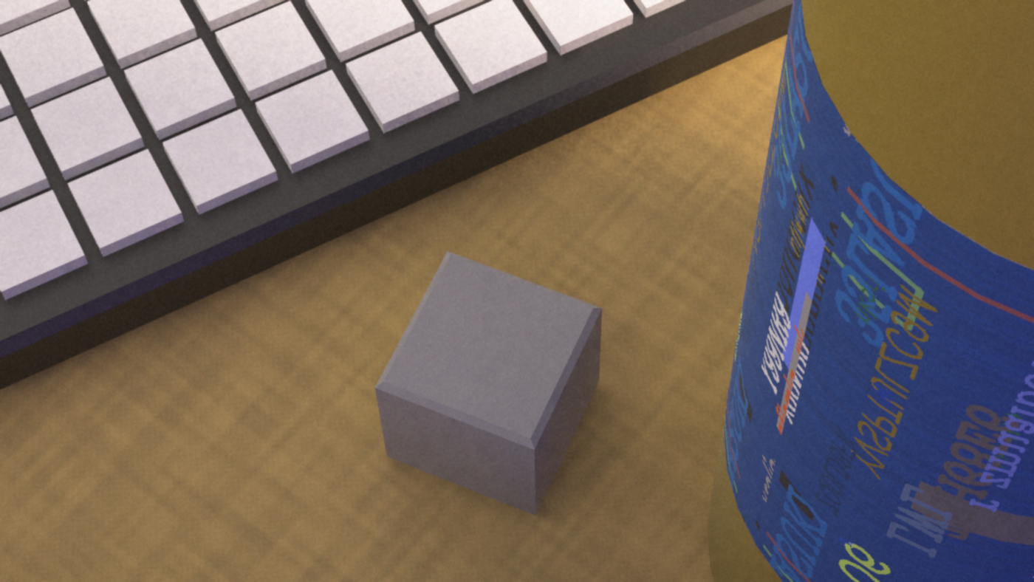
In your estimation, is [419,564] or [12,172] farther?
[12,172]

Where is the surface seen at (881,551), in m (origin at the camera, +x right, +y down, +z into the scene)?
(0.049, 0.035, 0.263)

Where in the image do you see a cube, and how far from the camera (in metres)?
[490, 382], 0.326 metres

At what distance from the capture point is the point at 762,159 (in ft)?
1.254

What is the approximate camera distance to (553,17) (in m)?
0.379

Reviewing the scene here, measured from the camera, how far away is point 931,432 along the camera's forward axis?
0.757 ft

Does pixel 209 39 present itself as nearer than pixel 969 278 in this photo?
No

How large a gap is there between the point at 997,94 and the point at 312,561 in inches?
7.61

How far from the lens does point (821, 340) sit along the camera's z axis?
9.34 inches

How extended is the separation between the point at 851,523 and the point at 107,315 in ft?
0.503

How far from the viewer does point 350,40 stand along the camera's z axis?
37.7 cm

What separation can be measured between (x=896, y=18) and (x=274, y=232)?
0.641ft

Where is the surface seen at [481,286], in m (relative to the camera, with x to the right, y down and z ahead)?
(-0.006, -0.001, 0.335)

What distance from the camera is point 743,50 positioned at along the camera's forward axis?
1.285 feet

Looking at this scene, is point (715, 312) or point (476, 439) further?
point (715, 312)

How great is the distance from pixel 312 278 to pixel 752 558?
109 mm

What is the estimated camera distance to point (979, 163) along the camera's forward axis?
18.7cm

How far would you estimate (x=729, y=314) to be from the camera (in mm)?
365
